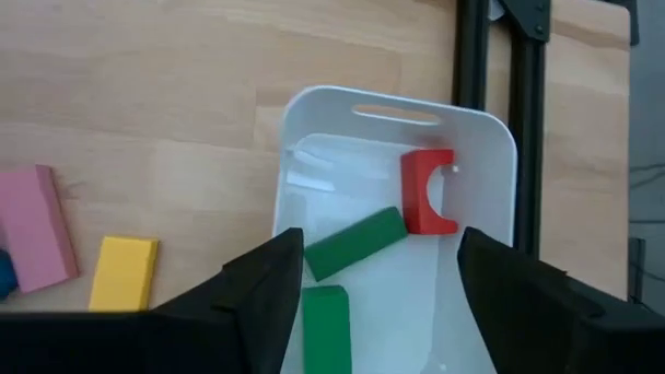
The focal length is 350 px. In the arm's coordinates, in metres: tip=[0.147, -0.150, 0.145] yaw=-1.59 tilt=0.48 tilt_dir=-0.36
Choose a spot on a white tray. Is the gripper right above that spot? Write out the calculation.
White tray: pixel (491, 166)
Going straight down, the gripper lands at: (329, 222)
Error right in the picture: about 0.098 m
Error up in the picture: about 0.038 m
Picture right, in the arm's axes = (cos(yaw), sin(yaw)) = (cos(-1.59), sin(-1.59)) = (-0.019, -1.000)
Picture up, in the arm's axes = (-sin(yaw), cos(yaw)) = (1.000, -0.019)
Move = error right * picture right + error up * picture up = 0.098 * (-0.019, -1.000) + 0.038 * (1.000, -0.019) = (0.036, -0.099) m
New position = tip + move = (0.147, -0.150) + (0.036, -0.099) = (0.183, -0.249) m
Distance to move = sqrt(0.036^2 + (-0.099)^2) = 0.105 m
Lined up (within 0.02 m)? 0.105 >= 0.02, so no
